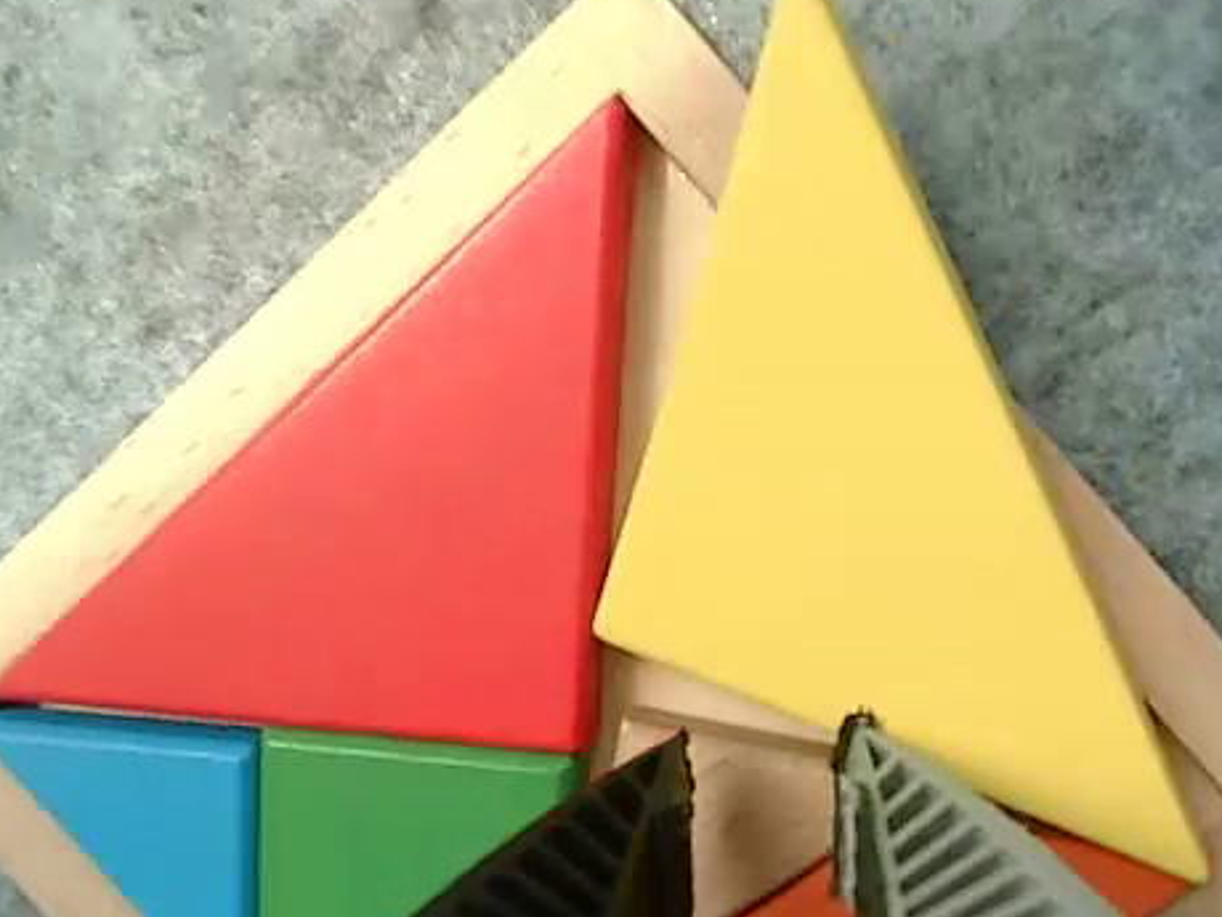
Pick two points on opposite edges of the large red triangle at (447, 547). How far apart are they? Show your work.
Real size ≈ 4.5 cm
Opposite edges: (303, 394), (594, 704)
Size in pixels = sqrt((594 - 303)^2 + (704 - 394)^2) = 425 px
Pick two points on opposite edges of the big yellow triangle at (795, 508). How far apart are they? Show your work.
Real size ≈ 4.5 cm
Opposite edges: (607, 590), (1011, 415)
Size in pixels = sqrt((1011 - 607)^2 + (590 - 415)^2) = 440 px
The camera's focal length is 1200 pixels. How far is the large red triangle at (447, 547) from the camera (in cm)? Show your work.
Distance from the camera = focal length * real size / size in pixels = 1200 * 4.5 / 425 = 12.7 cm
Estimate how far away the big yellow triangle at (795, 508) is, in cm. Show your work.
Distance from the camera = focal length * real size / size in pixels = 1200 * 4.5 / 440 = 12.3 cm
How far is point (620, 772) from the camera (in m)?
0.12
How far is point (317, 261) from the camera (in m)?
0.12
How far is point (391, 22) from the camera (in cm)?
13.0
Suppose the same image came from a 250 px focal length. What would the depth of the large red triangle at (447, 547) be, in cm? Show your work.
Distance from the camera = focal length * real size / size in pixels = 250 * 4.5 / 425 = 2.6 cm
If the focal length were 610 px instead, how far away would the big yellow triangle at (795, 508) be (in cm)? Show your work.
Distance from the camera = focal length * real size / size in pixels = 610 * 4.5 / 440 = 6.2 cm
